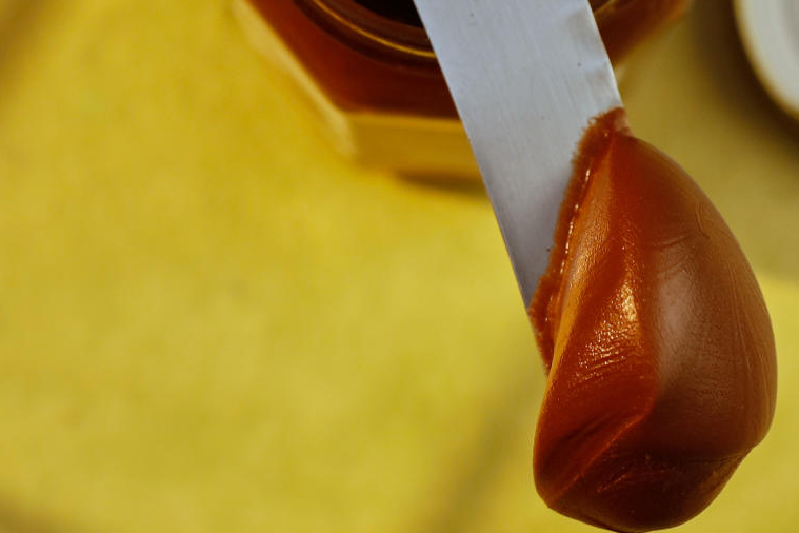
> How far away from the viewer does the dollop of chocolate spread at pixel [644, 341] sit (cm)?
I'd say 24.3cm.
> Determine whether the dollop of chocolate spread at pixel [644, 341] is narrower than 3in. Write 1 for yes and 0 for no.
1
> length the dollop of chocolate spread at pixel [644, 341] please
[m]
It's about 0.051m long.
